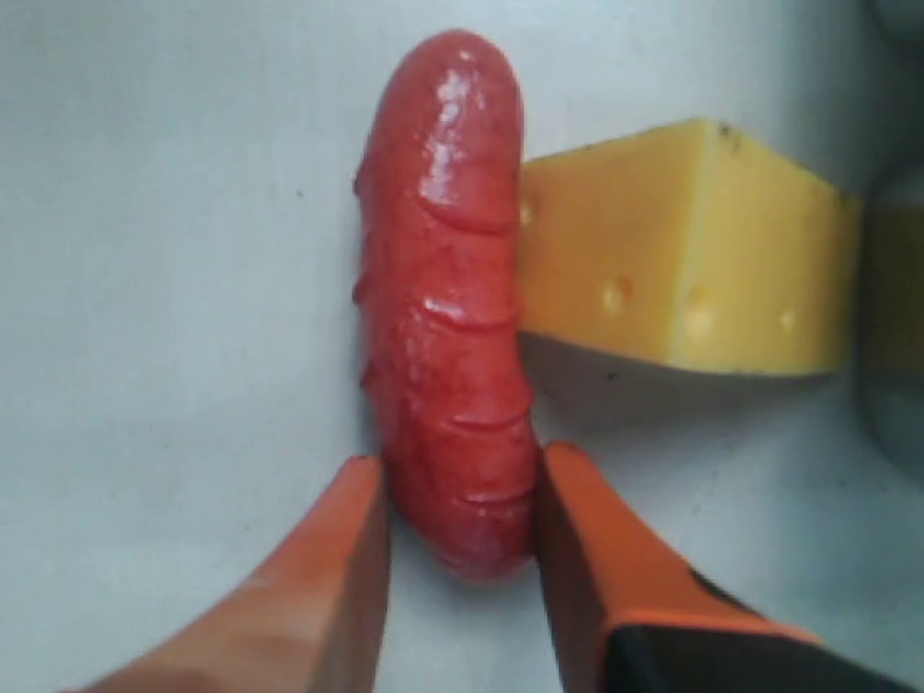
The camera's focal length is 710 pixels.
Input: From the camera's angle, does the red sausage near (438, 179) head right if it's pushed away from the yellow cheese near (682, 246)?
Output: No.
Input: Which of the red sausage near (438, 179) or the yellow cheese near (682, 246) could be slid left, as the camera sees it, without getting any closer to the other?
Output: The red sausage.
